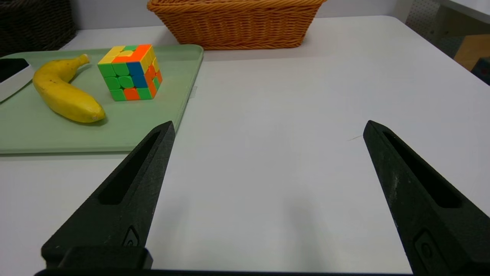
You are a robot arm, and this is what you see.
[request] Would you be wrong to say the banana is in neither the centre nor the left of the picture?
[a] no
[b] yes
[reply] b
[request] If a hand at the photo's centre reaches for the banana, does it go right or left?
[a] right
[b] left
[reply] b
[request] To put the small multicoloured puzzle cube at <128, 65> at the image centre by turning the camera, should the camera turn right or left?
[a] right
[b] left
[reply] b
